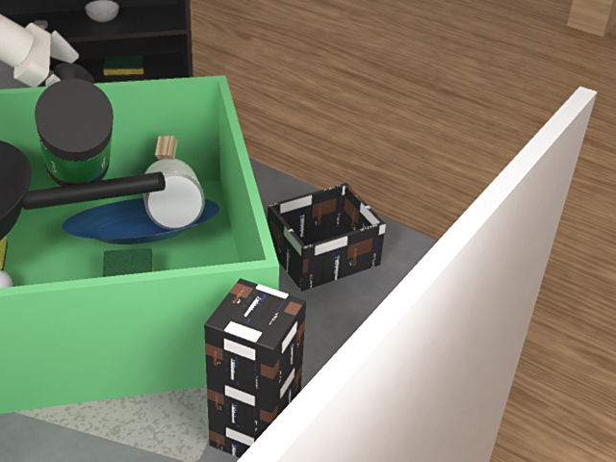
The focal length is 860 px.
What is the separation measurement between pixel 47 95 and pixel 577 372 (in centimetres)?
145.2

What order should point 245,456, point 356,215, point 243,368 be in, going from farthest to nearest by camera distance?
point 356,215 > point 243,368 > point 245,456

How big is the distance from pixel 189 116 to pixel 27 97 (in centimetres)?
21.4

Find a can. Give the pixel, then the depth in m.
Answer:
(176,195), 1.072 m

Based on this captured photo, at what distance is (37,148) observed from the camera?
1.18 m

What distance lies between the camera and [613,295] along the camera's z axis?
214.5 cm

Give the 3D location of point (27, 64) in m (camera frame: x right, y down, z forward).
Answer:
(-0.399, -0.237, 1.231)

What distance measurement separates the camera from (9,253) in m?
1.13

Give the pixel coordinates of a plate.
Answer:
(126, 222)

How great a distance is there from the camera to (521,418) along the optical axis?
1.83m

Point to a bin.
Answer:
(321,224)

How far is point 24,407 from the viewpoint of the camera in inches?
36.87

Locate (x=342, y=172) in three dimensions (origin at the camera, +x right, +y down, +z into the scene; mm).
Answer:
(99, -169, 2501)

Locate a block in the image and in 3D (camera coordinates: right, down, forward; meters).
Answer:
(166, 147), at (-0.189, -0.111, 1.150)

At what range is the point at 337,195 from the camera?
117.4 cm

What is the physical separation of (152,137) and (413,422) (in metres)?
0.58

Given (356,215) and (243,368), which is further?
(356,215)

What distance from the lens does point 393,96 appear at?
285.3 cm

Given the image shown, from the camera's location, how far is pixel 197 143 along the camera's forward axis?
1233 mm

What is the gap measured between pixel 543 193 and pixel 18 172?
2.075 feet
